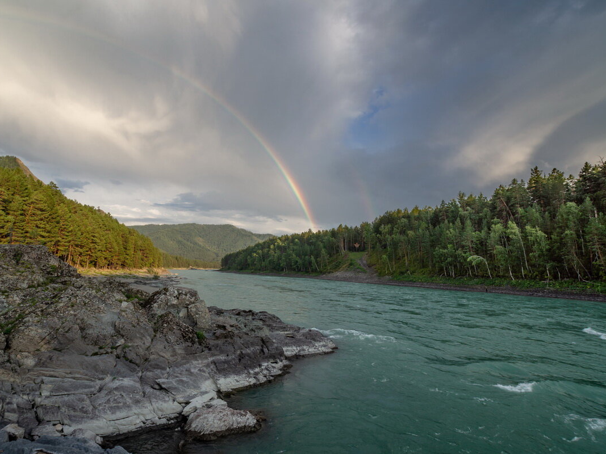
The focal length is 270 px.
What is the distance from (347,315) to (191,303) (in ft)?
69.4

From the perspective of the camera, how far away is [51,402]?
8711 mm

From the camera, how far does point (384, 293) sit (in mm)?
62896

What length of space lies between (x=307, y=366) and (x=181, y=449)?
921cm

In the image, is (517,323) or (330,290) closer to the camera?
(517,323)

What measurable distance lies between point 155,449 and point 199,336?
6944 mm

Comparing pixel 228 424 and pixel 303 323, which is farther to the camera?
pixel 303 323

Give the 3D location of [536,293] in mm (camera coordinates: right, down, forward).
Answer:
(47214, 13505, 57440)

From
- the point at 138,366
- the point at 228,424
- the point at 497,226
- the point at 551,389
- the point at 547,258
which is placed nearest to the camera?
the point at 228,424

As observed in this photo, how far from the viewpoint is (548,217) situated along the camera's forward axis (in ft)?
238

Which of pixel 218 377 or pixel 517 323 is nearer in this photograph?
pixel 218 377

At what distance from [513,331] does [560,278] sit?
49.7m

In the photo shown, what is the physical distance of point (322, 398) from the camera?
1285 cm

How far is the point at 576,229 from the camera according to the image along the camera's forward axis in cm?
6185

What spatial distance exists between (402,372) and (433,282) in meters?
73.3

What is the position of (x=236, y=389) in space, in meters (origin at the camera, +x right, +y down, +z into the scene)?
(-3.37, 8.13, 13.30)

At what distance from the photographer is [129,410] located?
9.67 m

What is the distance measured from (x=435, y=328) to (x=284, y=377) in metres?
19.0

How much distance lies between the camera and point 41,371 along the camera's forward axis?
9.55 meters

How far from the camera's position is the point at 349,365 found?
17167 millimetres

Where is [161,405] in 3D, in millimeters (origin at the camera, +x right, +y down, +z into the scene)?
(-5655, 7081, 10391)

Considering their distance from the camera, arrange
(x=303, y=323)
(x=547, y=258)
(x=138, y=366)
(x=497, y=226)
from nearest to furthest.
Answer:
(x=138, y=366)
(x=303, y=323)
(x=547, y=258)
(x=497, y=226)

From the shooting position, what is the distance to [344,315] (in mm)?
33203
